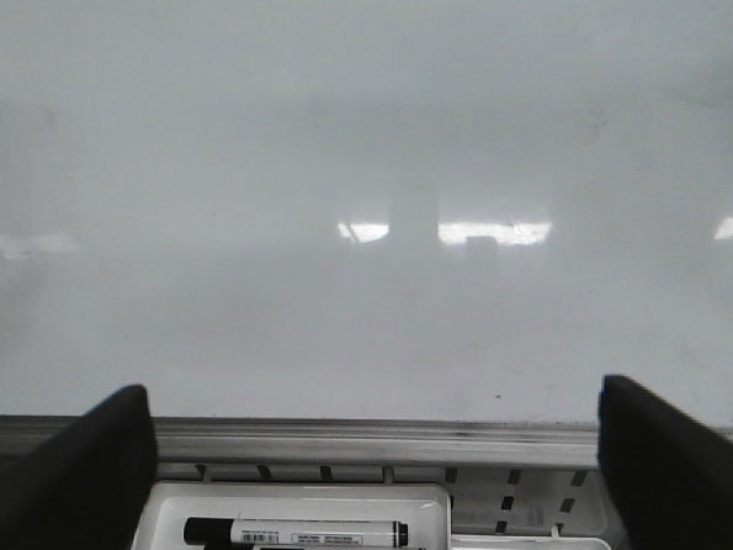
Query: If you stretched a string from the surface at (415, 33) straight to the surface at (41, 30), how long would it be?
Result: 15.6 centimeters
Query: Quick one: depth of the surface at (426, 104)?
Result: 24.6 centimeters
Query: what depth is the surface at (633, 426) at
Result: 10.4 centimeters
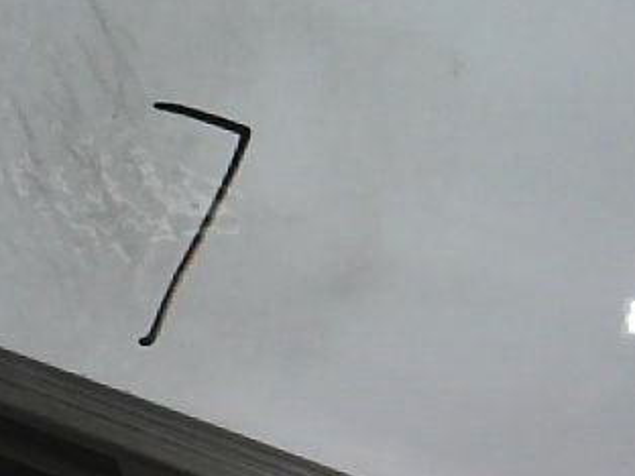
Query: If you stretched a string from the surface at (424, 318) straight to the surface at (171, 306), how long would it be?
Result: 9.0 centimeters
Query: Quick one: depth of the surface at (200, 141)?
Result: 33.9 centimeters
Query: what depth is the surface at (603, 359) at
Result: 28.0 centimeters
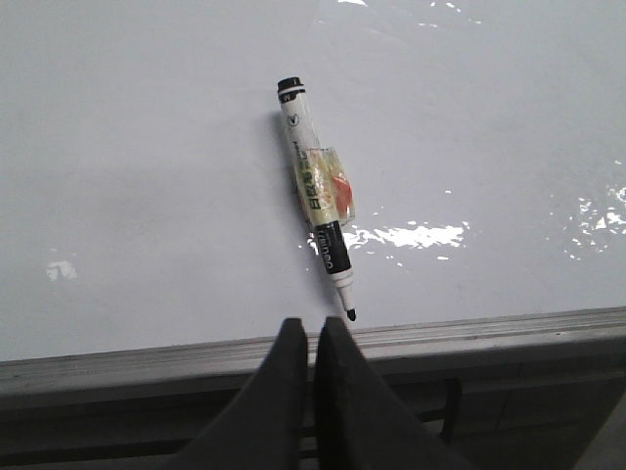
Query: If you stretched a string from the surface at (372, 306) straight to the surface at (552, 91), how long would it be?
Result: 16.9 centimeters
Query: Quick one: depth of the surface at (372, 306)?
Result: 28.6 centimeters
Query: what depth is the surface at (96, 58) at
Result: 27.5 centimeters
